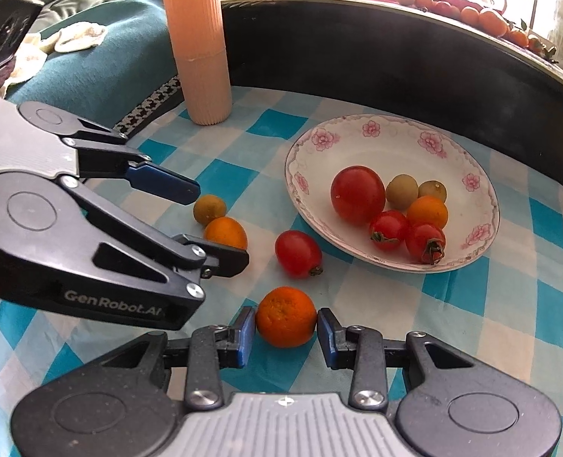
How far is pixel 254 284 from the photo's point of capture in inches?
7.74

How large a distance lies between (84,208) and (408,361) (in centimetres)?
12.7

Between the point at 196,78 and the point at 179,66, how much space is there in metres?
0.03

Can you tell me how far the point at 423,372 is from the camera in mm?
61

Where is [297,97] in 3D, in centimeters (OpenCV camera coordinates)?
(2.1, -18.1, 35.9)

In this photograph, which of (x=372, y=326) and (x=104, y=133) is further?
(x=372, y=326)

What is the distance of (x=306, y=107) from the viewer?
342mm

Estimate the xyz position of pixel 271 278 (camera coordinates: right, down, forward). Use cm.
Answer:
(-0.7, 3.6, 19.9)

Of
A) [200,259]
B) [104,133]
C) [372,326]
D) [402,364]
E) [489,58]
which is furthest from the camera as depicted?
[489,58]

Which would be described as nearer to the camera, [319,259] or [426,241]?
[426,241]

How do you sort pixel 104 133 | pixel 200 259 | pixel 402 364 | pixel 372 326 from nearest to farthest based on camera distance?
pixel 402 364, pixel 200 259, pixel 104 133, pixel 372 326

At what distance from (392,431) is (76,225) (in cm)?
10.1

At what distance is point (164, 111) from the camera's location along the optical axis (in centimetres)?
35.5

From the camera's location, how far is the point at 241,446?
40 millimetres

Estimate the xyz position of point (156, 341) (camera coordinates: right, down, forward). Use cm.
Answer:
(-4.2, 3.6, 8.1)

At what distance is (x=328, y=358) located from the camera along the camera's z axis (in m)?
0.10

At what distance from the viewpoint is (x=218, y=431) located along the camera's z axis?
0.04 meters

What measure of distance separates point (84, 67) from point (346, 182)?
0.31 m

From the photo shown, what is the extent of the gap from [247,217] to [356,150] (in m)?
0.13

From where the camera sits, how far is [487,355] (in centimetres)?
14.4

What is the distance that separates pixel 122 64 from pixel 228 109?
0.15m

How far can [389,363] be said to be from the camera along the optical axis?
0.09 m

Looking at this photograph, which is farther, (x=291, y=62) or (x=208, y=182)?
(x=291, y=62)
